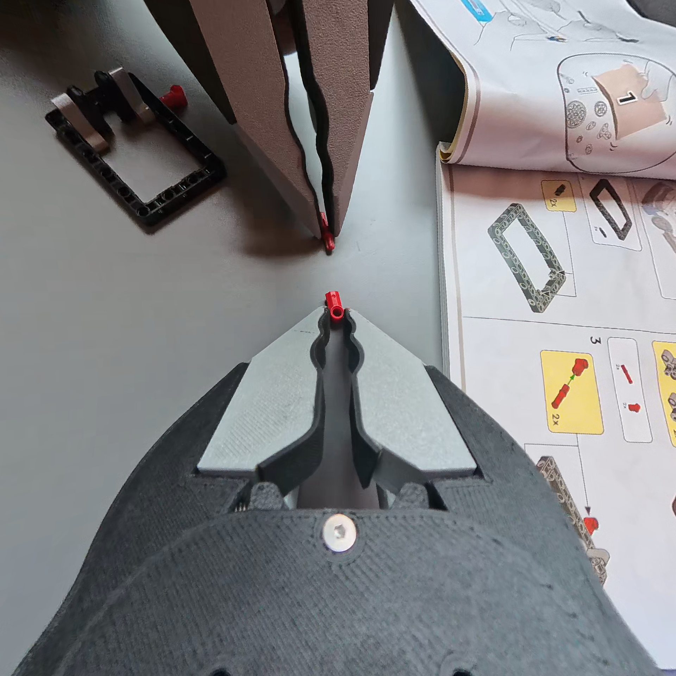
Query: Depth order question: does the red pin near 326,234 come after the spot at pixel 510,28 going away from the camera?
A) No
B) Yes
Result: A
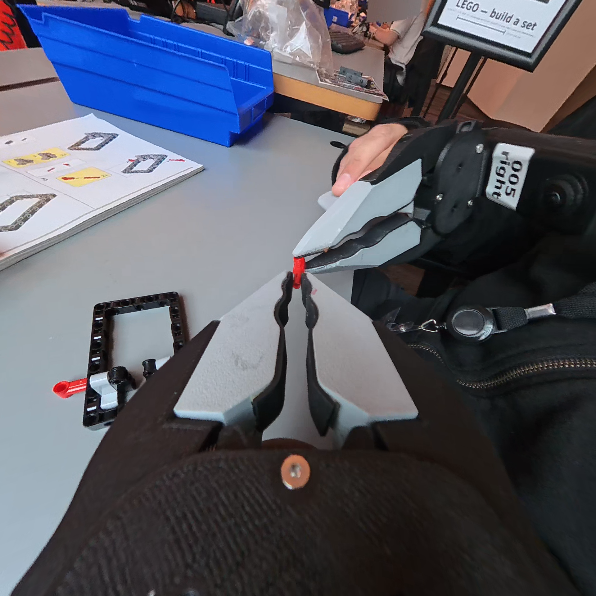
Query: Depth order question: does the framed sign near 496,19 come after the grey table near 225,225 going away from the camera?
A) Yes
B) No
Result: A
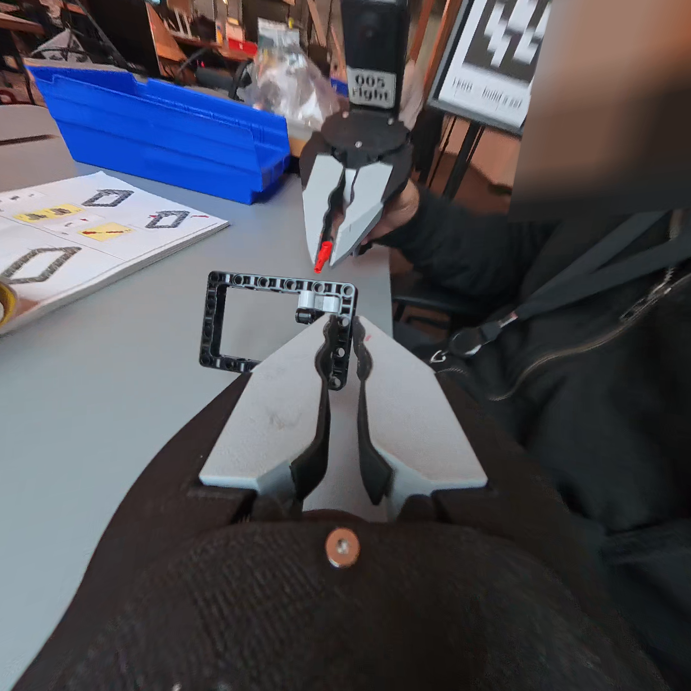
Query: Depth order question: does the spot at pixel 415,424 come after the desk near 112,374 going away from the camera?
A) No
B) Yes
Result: A
